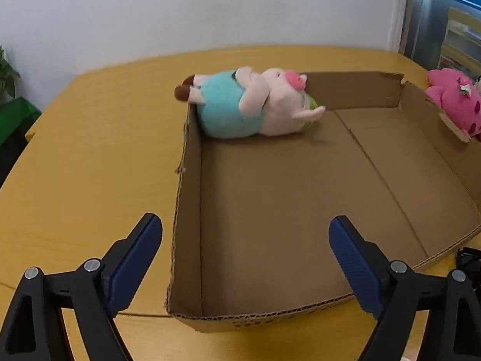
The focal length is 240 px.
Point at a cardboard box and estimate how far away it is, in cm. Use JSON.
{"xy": [381, 160], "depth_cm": 32.2}
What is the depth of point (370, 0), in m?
0.70
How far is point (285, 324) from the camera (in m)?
0.17
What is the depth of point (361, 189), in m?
0.28
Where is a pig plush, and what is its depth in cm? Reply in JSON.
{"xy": [242, 103], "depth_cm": 29.5}
